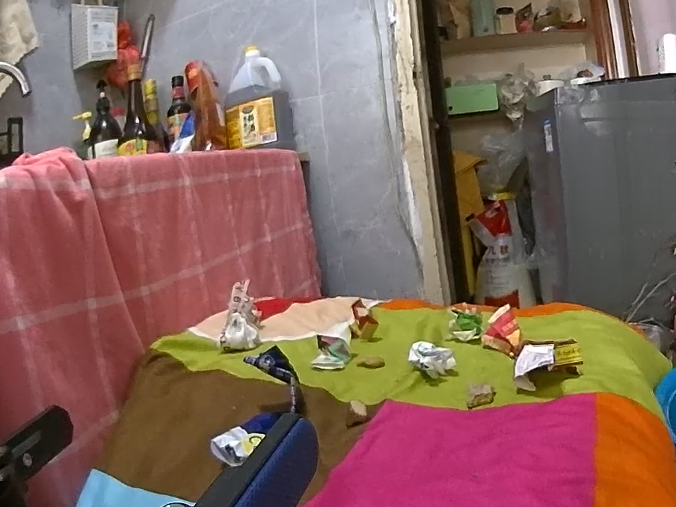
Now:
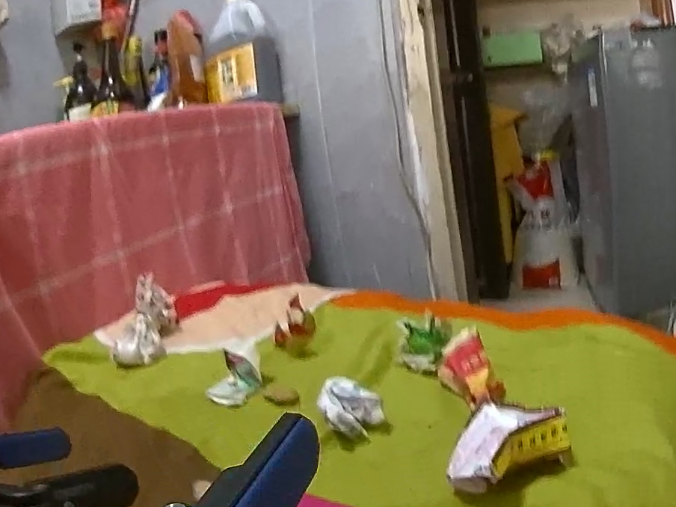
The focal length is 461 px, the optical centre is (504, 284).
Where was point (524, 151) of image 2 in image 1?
[483, 192]
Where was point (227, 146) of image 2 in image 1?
[265, 186]
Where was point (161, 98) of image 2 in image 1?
[189, 140]
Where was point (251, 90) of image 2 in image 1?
[271, 138]
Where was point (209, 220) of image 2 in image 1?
[256, 247]
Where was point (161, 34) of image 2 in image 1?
[179, 80]
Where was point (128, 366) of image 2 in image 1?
[233, 350]
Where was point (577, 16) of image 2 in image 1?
[528, 65]
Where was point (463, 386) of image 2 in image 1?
[503, 343]
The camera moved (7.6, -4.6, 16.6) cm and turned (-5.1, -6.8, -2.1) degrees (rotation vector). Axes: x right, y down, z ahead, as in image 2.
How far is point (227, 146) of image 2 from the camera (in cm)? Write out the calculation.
Match in image 1: (265, 186)
Lens distortion: too large to triangulate
Depth: about 52.8 cm
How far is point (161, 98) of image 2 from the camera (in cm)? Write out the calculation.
Match in image 1: (189, 140)
Lens distortion: too large to triangulate
Depth: about 58.2 cm
